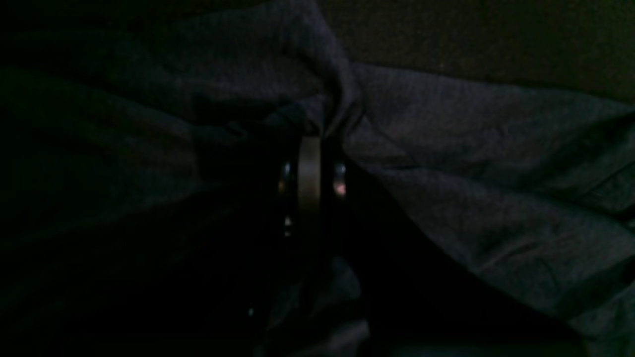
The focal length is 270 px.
Would the spot at pixel (80, 61) be more than 180 millimetres from the camera in this shot? Yes or no?
no
Compute the norm of the vector from the spot at pixel (333, 107) to the spot at pixel (500, 113). Give it in millimetres. Number only.
72
What's the camera's distance to the spot at pixel (479, 170)? Give it in millimetres. Number only.
121
is the spot at pixel (471, 30) closer than 42 millimetres to the camera
Yes or no?
no
